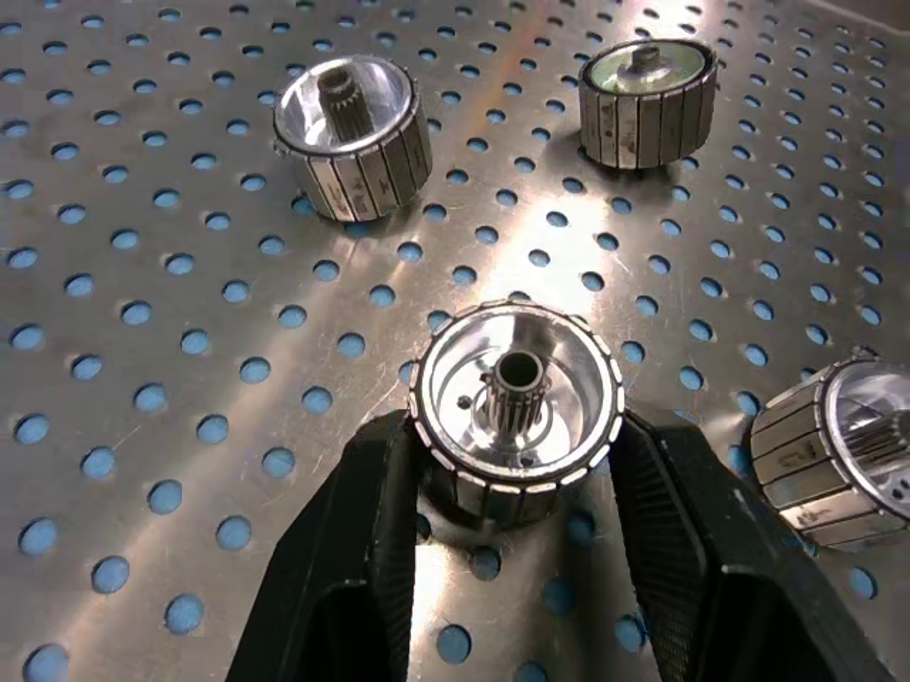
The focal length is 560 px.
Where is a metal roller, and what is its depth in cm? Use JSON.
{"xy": [646, 93], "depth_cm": 14.9}
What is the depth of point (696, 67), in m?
0.153
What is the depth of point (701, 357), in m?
0.137
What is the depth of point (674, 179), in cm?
16.8
